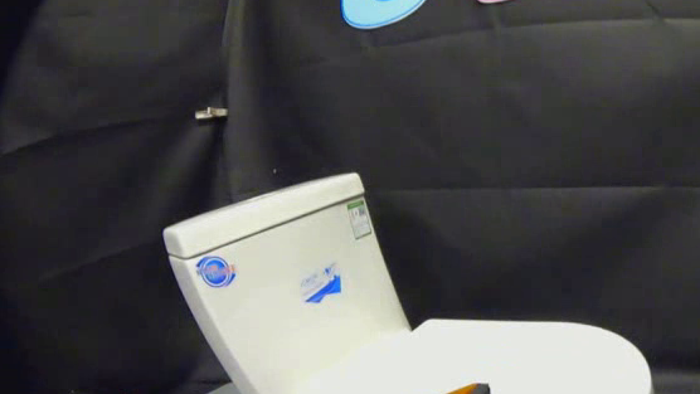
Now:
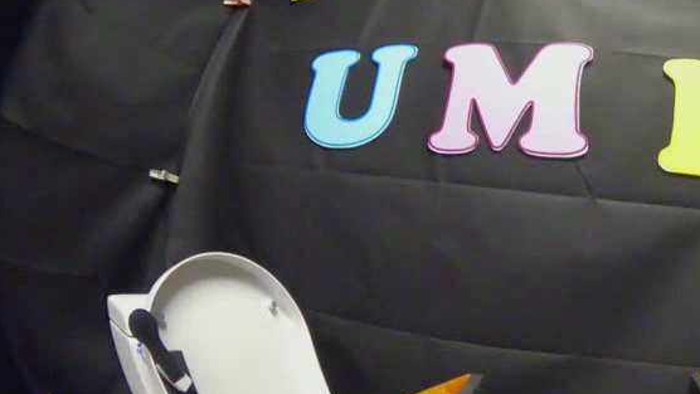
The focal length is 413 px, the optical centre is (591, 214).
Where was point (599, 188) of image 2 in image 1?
[665, 9]
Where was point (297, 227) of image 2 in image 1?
[358, 111]
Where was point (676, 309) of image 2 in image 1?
out of view
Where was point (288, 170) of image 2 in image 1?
[337, 60]
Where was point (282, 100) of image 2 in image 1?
[315, 3]
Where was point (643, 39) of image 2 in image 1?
out of view
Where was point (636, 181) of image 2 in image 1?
out of view
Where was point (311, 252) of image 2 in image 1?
[378, 131]
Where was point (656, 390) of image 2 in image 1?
out of view
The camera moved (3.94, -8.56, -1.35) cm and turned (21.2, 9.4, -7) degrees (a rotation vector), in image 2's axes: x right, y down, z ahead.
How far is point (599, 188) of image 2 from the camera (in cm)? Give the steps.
Match in image 1: (665, 9)
Lens distortion: too large to triangulate
Depth by eye ≈ 85.4 cm
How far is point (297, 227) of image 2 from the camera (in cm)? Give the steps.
Match in image 1: (358, 111)
Lens distortion: too large to triangulate
Depth by eye ≈ 84.8 cm
